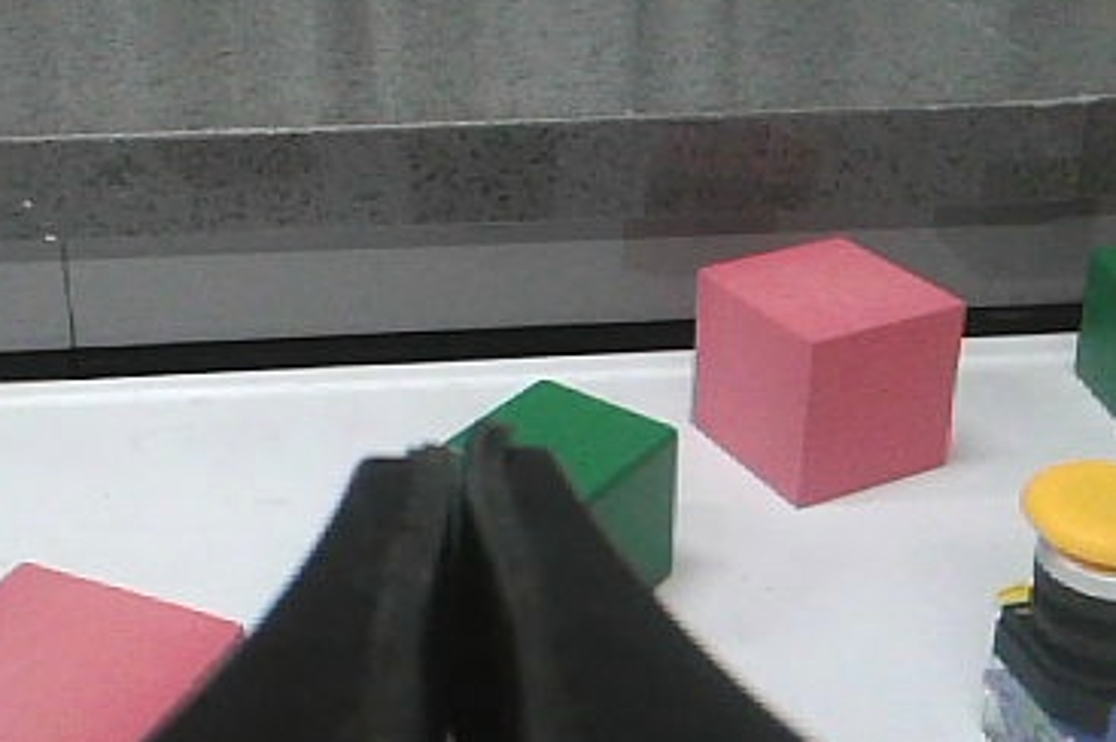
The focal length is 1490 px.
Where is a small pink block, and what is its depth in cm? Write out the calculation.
Position in the image: (825, 363)
Edges: (698, 367), (953, 374)
Size in the image = √((953 - 698)² + (374 - 367)²) = 255 px
Real size ≈ 8.0 cm
Distance = focal length · real size / size in the image = 1490 · 8.0 / 255 = 46.7 cm
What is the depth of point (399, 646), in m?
0.083
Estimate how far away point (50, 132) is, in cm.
52.4
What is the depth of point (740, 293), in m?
0.481
